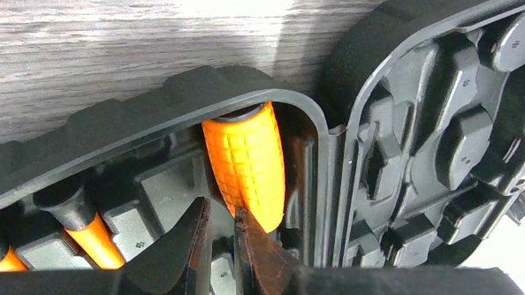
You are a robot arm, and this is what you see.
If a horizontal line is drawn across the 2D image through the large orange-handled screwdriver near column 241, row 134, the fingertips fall below it.
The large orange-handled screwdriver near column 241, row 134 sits 122 millimetres from the camera.
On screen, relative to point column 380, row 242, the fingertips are higher.
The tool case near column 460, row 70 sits 118 millimetres from the gripper's fingertips.
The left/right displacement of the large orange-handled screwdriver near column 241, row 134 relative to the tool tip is 7 millimetres right.
